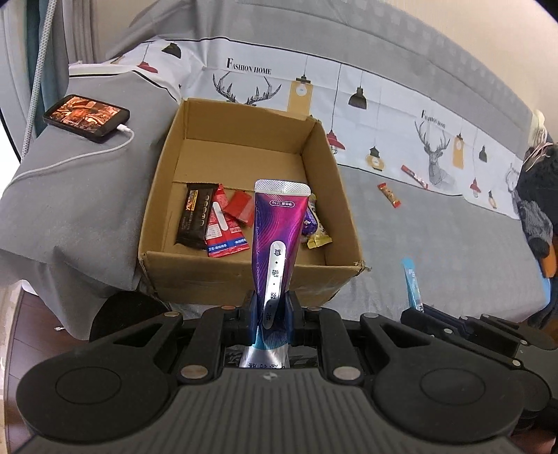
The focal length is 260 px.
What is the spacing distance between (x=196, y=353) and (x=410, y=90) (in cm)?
86.6

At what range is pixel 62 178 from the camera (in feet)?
0.80

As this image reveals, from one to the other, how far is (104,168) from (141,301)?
191 mm

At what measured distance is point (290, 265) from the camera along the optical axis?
0.16 meters

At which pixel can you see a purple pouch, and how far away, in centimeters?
(277, 238), 16.1 centimeters

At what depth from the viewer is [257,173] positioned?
0.51 m

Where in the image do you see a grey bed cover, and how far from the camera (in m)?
(436,244), 0.561 m

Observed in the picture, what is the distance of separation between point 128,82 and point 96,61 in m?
0.65

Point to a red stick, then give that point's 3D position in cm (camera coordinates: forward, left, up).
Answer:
(415, 176), at (68.5, -42.9, 17.0)

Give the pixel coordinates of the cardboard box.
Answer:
[241,279]

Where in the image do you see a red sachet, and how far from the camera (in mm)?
[223,227], 409 mm

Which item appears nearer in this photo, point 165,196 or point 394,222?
point 165,196

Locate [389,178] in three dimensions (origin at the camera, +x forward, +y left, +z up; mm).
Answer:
(658, -324, 152)

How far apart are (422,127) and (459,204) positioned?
27.7cm

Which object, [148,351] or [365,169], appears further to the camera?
[365,169]

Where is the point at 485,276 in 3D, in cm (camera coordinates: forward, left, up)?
(54.4, -60.2, -12.1)

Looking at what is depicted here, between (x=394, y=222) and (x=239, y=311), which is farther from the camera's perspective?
(x=394, y=222)

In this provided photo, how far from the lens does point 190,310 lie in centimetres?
36.7

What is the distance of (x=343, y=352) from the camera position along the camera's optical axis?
0.226 ft

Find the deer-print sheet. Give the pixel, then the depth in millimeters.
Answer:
(384,105), 647 millimeters

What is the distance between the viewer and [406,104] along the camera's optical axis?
2.128ft

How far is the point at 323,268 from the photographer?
308 millimetres

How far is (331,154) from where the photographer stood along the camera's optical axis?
44.4cm
